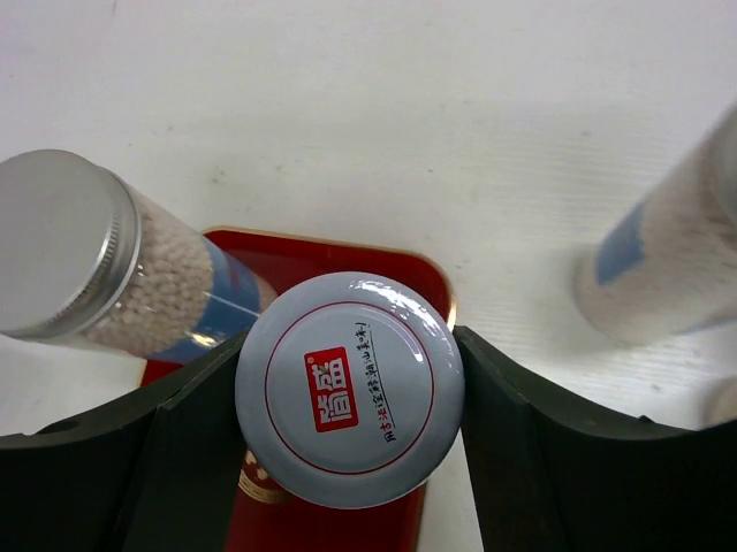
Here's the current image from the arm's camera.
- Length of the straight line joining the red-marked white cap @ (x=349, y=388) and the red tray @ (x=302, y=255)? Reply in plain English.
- ~16.3 centimeters
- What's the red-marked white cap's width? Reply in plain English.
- Just about 6.0 centimeters.
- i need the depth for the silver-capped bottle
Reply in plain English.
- Depth: 12.8 centimeters.
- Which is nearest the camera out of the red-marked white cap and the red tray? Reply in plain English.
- Going with the red-marked white cap.
